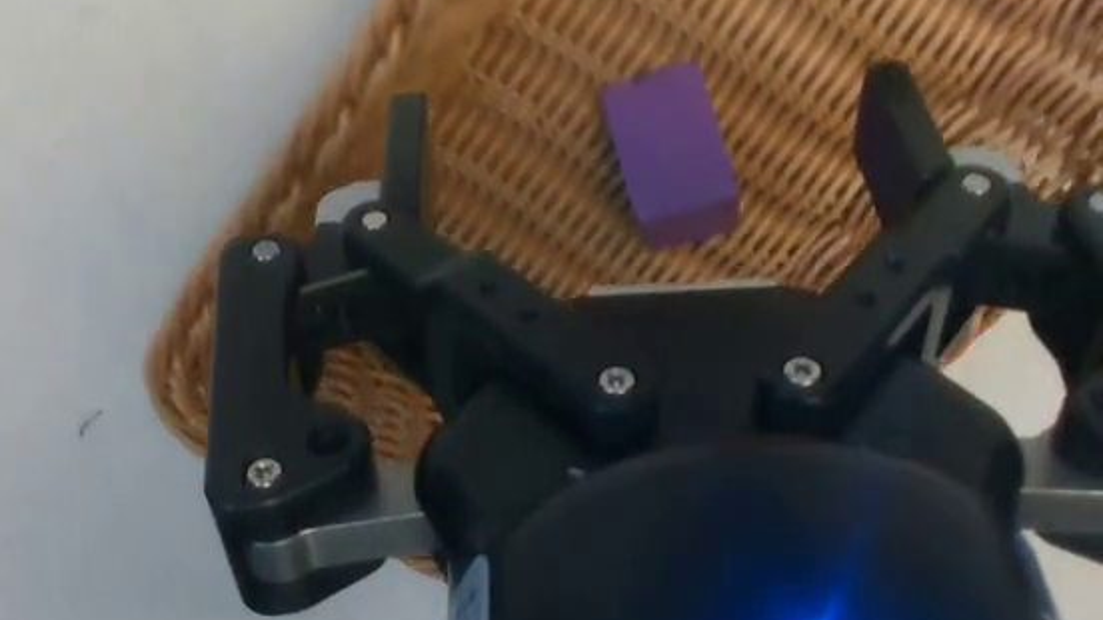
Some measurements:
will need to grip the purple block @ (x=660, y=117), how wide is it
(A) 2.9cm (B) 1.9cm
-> A
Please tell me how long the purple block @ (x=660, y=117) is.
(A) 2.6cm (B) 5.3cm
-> B
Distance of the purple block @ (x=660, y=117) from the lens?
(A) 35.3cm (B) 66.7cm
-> A
